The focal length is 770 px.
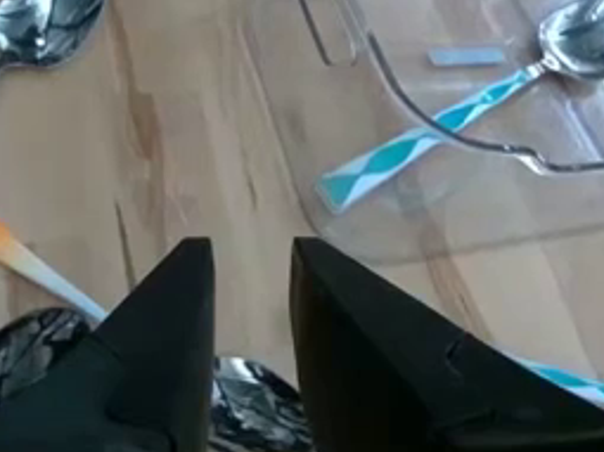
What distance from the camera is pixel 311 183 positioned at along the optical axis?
0.33 metres

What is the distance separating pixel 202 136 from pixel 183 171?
2.0cm

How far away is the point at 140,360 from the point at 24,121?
0.25 metres

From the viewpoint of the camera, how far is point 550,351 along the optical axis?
0.33 m

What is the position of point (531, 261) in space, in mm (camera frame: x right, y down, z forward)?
(94, 14, 341)

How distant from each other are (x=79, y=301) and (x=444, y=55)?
0.21 meters

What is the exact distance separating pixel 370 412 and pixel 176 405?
0.02 metres

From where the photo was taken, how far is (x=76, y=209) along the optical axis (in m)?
0.29

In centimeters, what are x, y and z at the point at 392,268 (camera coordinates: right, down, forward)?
(3.5, 1.6, 32.1)

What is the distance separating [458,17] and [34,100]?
216 millimetres

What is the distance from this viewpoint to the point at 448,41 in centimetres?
38.4

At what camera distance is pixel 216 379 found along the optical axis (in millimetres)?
259

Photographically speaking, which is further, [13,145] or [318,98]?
[318,98]

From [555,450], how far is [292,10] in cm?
33.6

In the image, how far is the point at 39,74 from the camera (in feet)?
1.02

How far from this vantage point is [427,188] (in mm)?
342

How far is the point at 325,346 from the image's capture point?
0.09 m

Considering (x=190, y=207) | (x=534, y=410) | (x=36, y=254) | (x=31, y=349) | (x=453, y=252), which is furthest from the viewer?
(x=453, y=252)

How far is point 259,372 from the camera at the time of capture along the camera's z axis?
26.2 centimetres

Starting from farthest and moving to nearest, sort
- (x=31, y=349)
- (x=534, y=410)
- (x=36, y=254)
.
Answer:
(x=36, y=254) → (x=31, y=349) → (x=534, y=410)

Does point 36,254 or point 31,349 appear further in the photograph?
point 36,254

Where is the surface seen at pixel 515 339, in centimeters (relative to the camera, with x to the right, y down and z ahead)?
(8.2, 4.3, 32.2)

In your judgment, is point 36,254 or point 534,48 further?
point 534,48
